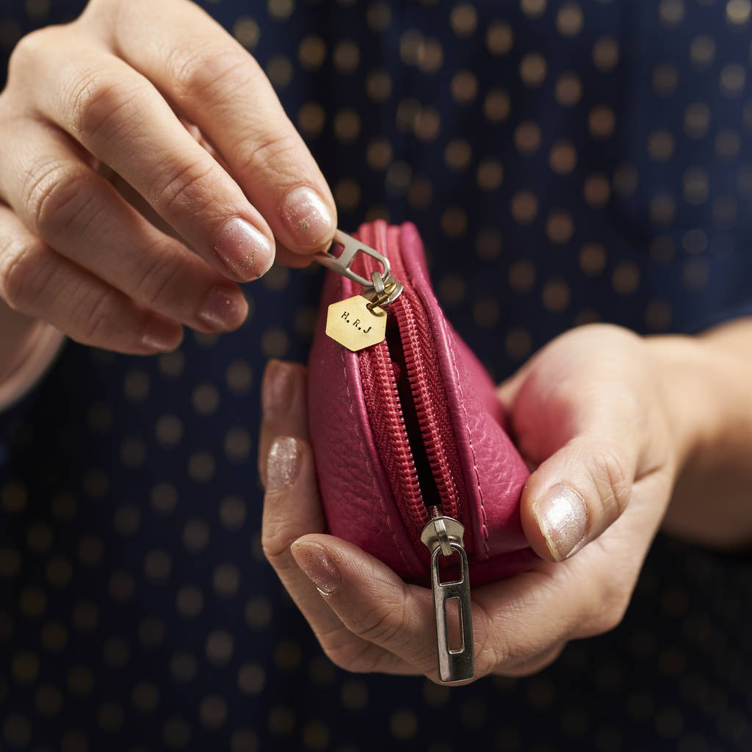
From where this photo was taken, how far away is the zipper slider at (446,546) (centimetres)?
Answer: 19.2 centimetres
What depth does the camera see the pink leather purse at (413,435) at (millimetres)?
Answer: 201 millimetres
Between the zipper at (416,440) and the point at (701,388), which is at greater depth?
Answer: the point at (701,388)
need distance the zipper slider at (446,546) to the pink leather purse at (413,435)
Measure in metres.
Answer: 0.023 metres
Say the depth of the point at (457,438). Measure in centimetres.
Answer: 19.1 centimetres
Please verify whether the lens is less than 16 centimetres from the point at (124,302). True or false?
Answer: false
